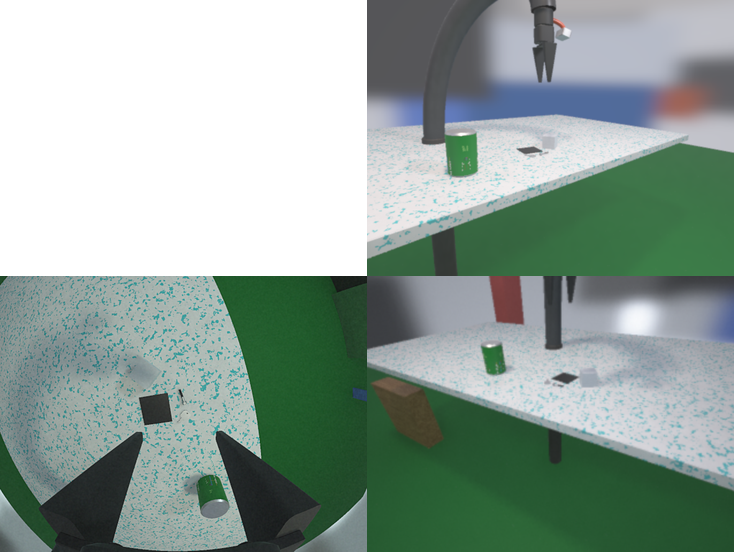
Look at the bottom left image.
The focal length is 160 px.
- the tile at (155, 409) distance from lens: 37.5 cm
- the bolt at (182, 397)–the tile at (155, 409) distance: 7.0 cm
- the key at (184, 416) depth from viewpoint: 38.2 cm
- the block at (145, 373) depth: 31.0 cm
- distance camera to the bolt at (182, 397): 36.6 cm
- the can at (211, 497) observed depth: 34.2 cm
